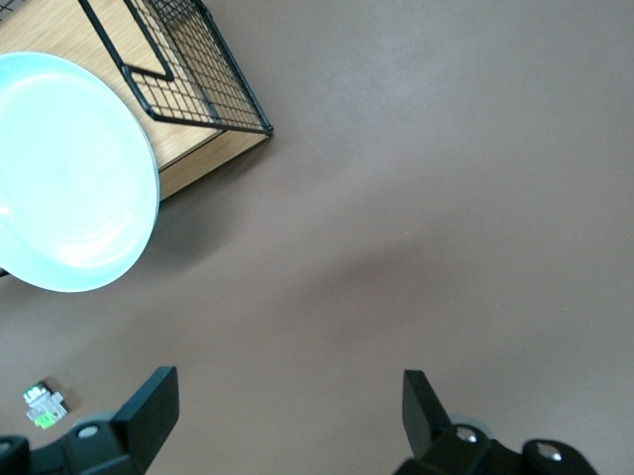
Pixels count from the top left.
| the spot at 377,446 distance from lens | 52.2 centimetres |
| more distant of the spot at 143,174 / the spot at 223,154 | the spot at 223,154 |
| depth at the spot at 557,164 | 40.7 centimetres |
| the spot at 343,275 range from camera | 47.1 centimetres |
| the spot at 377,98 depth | 41.7 centimetres |
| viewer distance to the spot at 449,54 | 39.7 centimetres |
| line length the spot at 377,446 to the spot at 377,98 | 45.2 centimetres |
